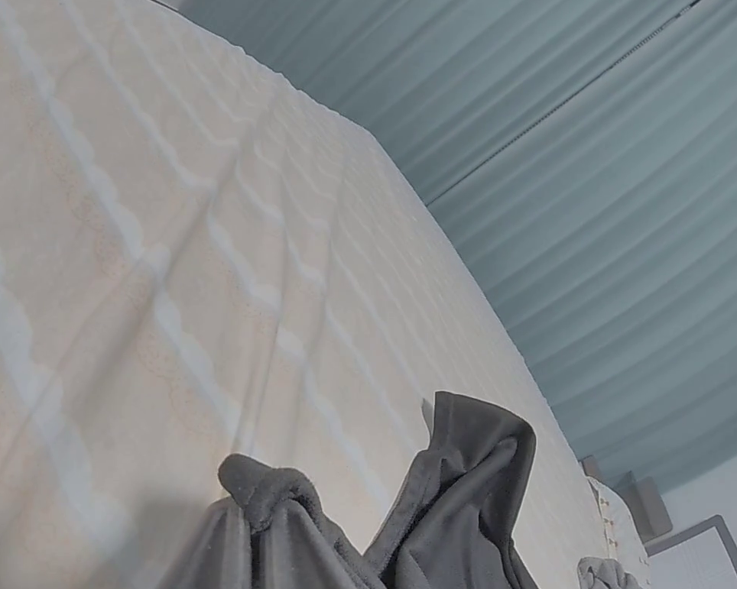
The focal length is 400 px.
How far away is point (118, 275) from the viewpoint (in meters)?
0.147

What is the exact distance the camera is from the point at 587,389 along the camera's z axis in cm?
161.5

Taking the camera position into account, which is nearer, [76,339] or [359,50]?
[76,339]

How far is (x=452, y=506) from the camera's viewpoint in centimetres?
27.5

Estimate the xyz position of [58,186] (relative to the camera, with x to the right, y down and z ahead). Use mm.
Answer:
(-137, -52, 139)

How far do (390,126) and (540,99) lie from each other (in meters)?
0.596

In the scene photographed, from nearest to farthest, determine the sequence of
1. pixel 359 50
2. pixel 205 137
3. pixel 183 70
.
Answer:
pixel 205 137 < pixel 183 70 < pixel 359 50

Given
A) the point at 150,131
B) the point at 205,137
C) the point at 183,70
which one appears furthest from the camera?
the point at 183,70

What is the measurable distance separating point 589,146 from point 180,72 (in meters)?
1.541

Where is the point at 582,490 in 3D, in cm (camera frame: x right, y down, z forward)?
(70.2, 59.2, 114.9)

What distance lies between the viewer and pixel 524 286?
5.264ft

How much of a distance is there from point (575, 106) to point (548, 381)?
42.31 inches

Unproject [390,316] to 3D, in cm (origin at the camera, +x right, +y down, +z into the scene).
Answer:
(2.2, 2.2, 40.7)

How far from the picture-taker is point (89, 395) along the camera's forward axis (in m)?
0.110

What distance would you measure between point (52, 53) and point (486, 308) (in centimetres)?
117.1

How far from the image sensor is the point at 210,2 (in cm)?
163.2

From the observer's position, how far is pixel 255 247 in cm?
25.5

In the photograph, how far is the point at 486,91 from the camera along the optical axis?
4.829 feet

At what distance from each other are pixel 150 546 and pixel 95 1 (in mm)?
432

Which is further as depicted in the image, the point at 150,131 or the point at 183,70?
the point at 183,70

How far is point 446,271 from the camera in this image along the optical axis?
2.922 ft

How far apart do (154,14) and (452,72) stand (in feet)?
4.543

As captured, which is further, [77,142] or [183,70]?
[183,70]
